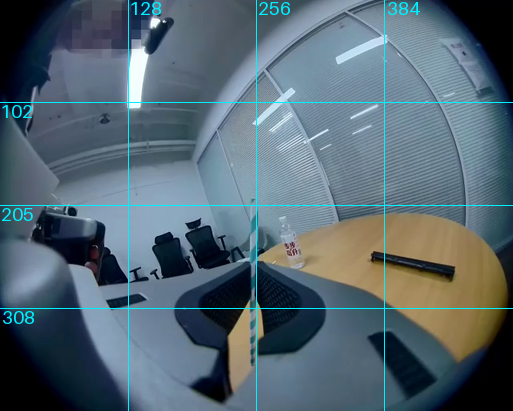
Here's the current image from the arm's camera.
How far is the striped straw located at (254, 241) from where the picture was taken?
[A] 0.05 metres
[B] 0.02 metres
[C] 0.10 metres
C

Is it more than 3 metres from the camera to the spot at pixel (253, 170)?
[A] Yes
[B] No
B

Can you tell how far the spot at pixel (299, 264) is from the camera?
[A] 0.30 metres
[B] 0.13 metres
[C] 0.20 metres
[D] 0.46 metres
D

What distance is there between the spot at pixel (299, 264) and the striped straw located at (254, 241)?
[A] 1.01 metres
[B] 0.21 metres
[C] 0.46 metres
C

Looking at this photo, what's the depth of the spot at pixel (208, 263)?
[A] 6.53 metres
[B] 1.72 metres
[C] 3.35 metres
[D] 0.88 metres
B

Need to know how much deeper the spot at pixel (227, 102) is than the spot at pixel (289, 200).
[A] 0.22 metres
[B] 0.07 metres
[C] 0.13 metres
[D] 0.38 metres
A

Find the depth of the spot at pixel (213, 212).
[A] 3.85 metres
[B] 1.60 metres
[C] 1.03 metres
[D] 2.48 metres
D

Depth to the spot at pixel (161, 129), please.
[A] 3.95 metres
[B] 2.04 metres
B

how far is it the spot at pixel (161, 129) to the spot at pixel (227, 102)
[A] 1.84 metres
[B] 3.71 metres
A

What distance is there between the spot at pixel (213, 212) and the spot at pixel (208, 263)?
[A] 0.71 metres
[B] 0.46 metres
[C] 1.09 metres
C

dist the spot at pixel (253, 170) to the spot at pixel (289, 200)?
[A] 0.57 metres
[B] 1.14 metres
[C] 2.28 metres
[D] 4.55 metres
A

